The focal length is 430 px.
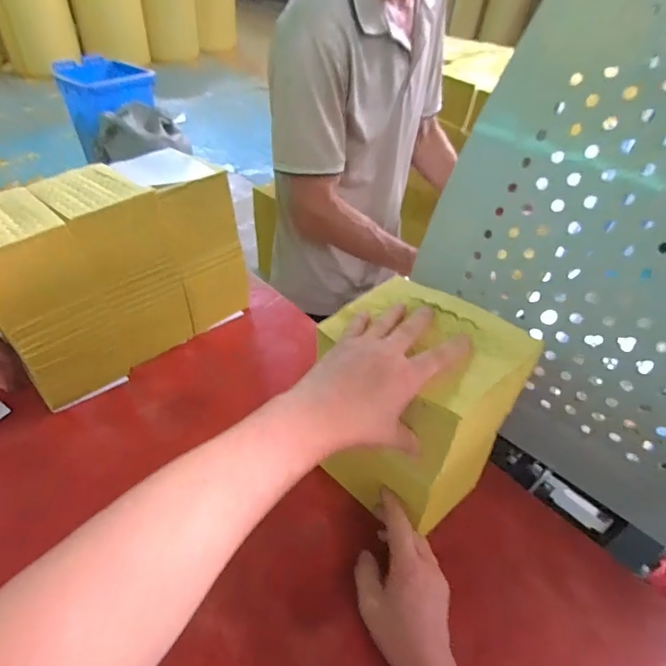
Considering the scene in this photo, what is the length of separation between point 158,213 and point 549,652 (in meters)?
0.652

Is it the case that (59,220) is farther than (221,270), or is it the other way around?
(221,270)

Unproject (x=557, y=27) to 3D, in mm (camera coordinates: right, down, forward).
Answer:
(205, -280, 474)

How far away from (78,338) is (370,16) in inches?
26.27

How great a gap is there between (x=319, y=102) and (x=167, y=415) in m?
0.562

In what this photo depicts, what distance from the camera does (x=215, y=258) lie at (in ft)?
2.158

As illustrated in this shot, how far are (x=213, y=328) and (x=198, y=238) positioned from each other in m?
0.154

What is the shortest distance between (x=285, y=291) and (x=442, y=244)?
0.535 meters

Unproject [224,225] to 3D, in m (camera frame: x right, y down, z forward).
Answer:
(-0.165, -0.153, 0.653)

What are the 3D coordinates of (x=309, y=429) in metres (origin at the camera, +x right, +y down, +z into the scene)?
(-0.017, 0.066, 0.285)

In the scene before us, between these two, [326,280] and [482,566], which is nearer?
[482,566]

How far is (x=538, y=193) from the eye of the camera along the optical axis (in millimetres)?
485

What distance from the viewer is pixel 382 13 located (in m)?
0.776

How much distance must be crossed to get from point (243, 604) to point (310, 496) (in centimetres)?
13.2

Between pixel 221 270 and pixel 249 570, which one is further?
pixel 221 270

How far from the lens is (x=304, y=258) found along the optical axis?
3.246 ft

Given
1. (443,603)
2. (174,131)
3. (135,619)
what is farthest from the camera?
(174,131)

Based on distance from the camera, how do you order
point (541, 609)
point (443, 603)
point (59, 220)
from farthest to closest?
1. point (59, 220)
2. point (541, 609)
3. point (443, 603)

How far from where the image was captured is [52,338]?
515 mm

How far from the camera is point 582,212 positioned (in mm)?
466

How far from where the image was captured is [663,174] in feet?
1.423

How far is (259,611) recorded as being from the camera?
386 mm

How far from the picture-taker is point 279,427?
27.4 cm
